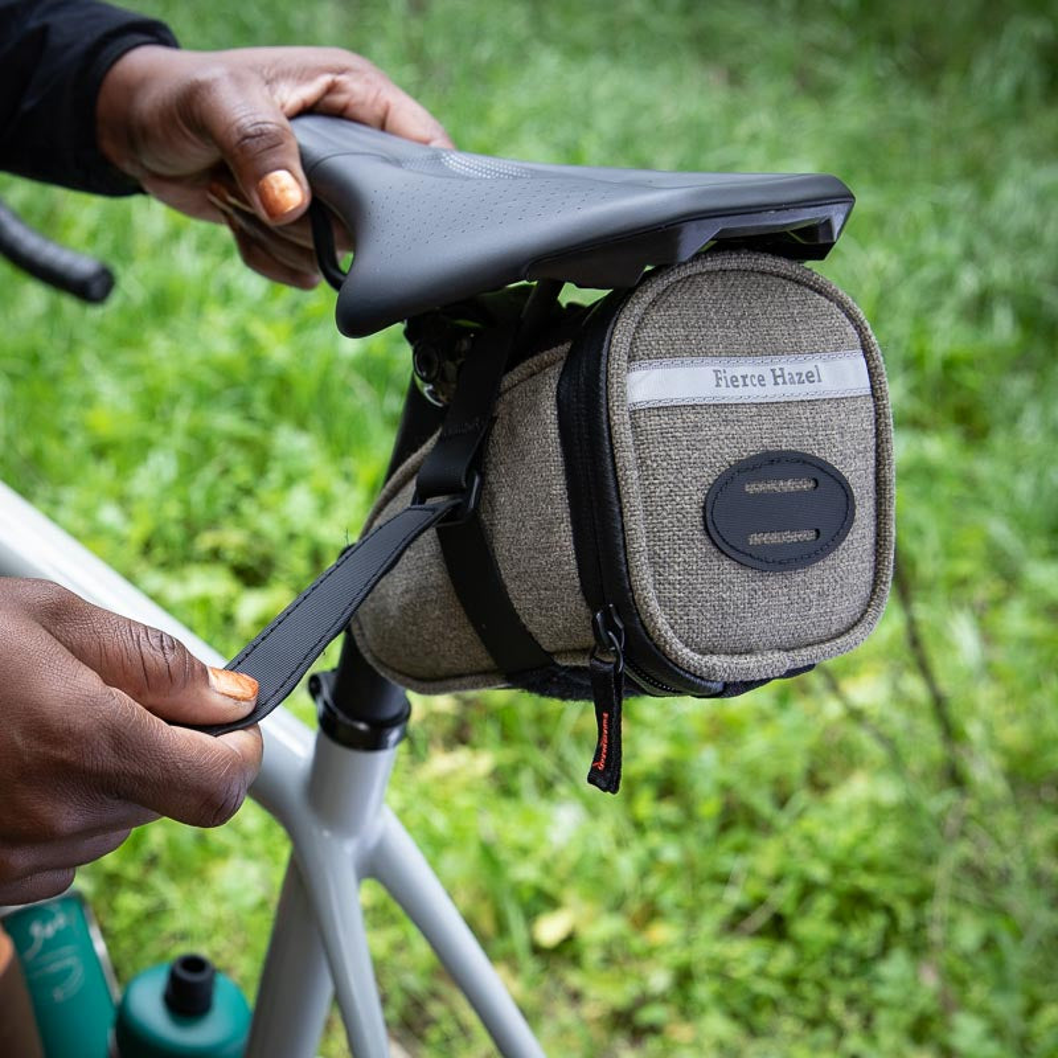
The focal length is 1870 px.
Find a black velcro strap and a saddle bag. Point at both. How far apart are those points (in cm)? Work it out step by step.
Black velcro strap: pixel (468, 529), depth ≈ 56.7 cm
Saddle bag: pixel (650, 497), depth ≈ 52.2 cm
Difference in the image plane ≈ 5.3 cm
Depth difference = 56.7 − 52.2 = 4.5 cm
Distance = √(difference in the image plane² + depth difference²) = √(5.3² + 4.5²) = 7.0 cm
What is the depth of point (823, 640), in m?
0.55
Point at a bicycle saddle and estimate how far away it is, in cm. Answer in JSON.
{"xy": [534, 218], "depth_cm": 52.6}
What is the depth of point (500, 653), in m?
0.57
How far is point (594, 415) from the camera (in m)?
0.52
